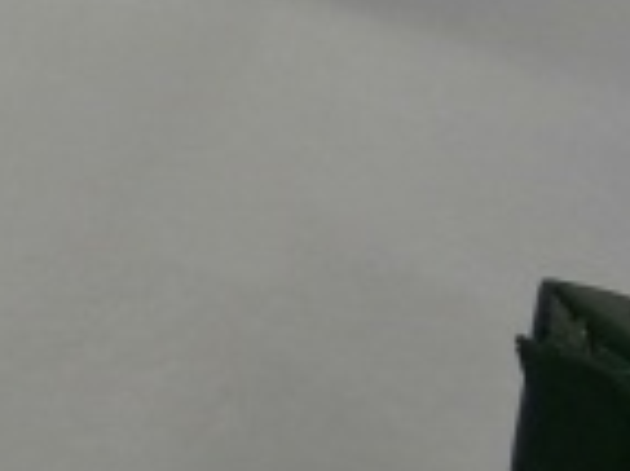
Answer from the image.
[INFO] pixel column 570, row 349 observed depth: 9.5 cm
[INFO] lens-to-pixel column 85, row 191 distance: 18.6 cm
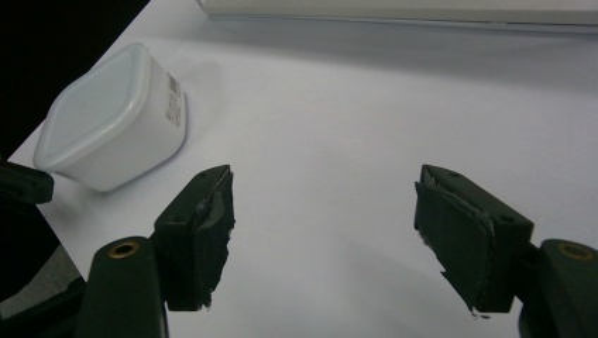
[INFO] pixel column 275, row 72 observed depth: 28.3 cm
[INFO] lens-to-pixel column 468, row 51 distance: 20.6 cm
